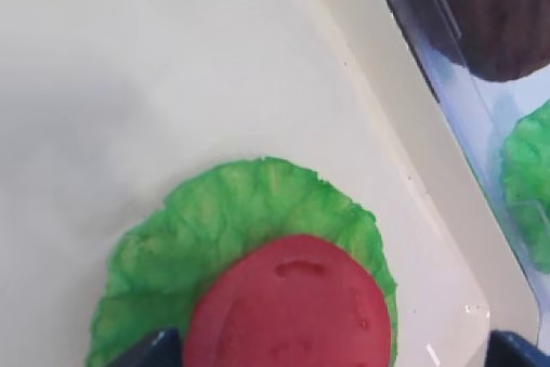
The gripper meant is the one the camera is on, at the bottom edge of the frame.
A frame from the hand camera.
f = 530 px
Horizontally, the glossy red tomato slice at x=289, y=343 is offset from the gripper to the left.
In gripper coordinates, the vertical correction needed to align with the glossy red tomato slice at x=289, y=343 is 1.1 inches down.
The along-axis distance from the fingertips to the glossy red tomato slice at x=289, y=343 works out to 1.8 inches.
